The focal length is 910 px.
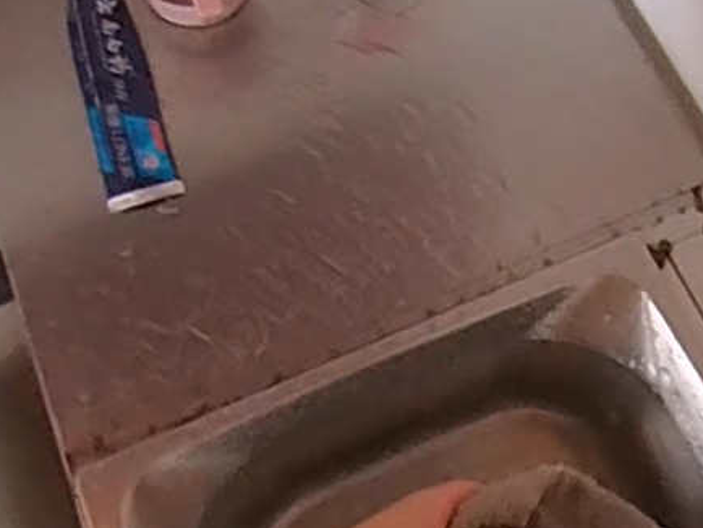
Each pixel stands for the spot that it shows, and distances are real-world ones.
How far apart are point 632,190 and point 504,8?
172 millimetres

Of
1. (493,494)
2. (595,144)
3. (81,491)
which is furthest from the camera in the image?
(595,144)

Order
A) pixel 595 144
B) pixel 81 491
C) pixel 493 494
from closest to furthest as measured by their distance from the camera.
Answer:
1. pixel 493 494
2. pixel 81 491
3. pixel 595 144

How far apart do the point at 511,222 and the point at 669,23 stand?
0.643 feet

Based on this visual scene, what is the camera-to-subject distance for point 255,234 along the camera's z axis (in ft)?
2.040

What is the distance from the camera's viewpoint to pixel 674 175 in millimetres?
640

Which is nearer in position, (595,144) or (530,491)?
(530,491)

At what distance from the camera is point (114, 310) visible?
0.611 metres

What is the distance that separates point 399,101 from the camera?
2.167 feet

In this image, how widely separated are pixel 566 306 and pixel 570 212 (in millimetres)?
74

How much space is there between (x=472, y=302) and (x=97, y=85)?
0.304 metres

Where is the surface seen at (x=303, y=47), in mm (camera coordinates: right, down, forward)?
(-36, -163, 683)

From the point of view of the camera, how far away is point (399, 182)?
2.079 feet

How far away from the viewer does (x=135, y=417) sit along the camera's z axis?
0.594 metres

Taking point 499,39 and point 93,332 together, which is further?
point 499,39

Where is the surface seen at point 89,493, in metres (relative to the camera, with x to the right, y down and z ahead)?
(-0.157, 0.138, 0.579)

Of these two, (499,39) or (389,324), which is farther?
(499,39)

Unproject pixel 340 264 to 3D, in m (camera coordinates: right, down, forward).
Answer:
(-0.006, 0.000, 0.617)

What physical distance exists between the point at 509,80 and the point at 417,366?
222 mm

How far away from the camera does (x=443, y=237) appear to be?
24.53 inches

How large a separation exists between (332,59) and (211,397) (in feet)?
0.862

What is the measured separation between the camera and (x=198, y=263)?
0.618m

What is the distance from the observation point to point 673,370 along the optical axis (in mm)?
601
